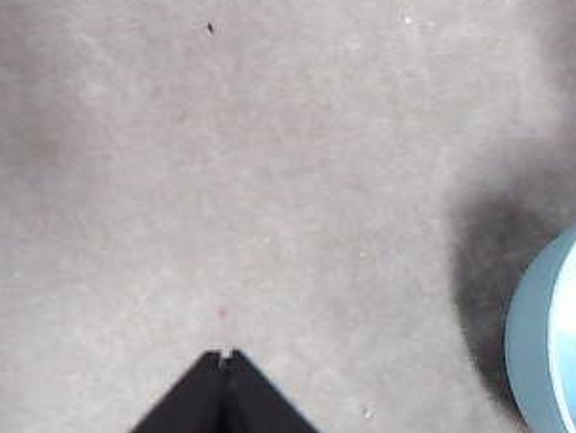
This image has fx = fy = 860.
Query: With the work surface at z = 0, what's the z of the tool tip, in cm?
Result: 18.3 centimeters
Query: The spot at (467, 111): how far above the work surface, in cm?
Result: 0.0 centimeters
